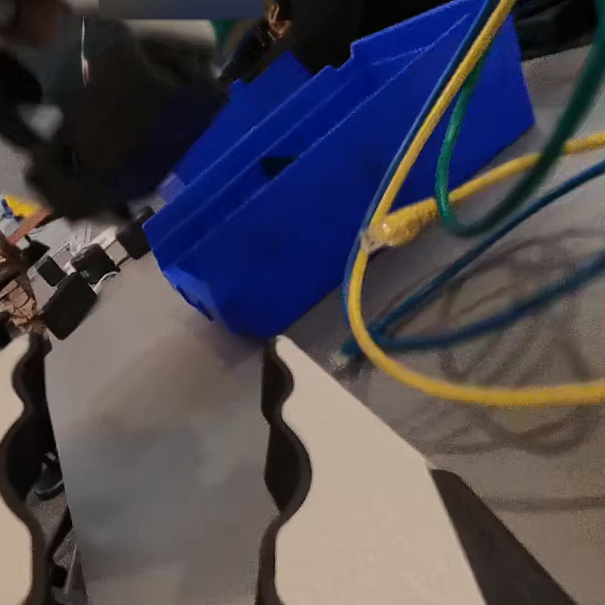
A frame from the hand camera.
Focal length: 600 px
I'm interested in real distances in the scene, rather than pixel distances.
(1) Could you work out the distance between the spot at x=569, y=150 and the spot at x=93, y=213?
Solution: Around 30.8 cm.
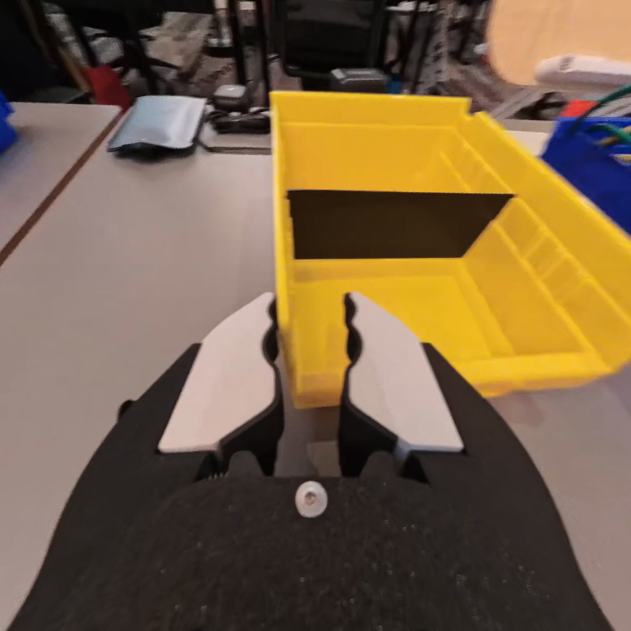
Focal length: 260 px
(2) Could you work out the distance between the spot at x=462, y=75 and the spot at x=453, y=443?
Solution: Around 417.9 cm.
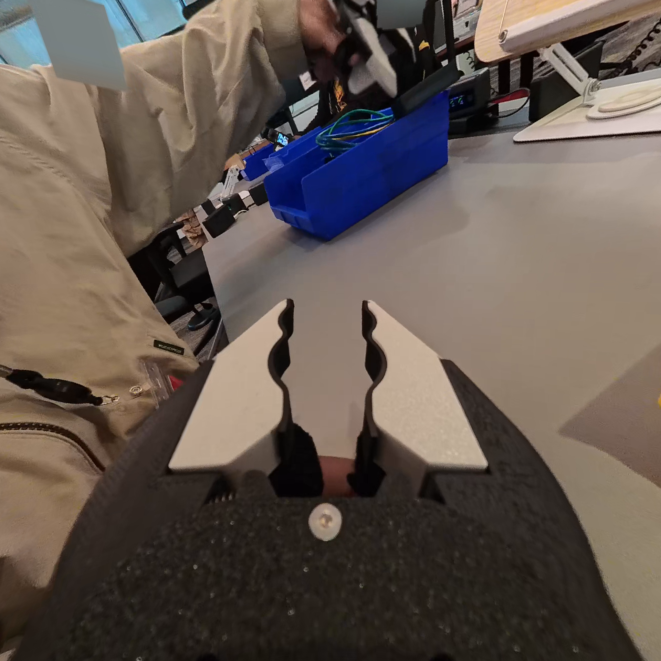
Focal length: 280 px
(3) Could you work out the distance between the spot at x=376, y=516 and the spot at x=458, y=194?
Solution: Around 44.4 cm.
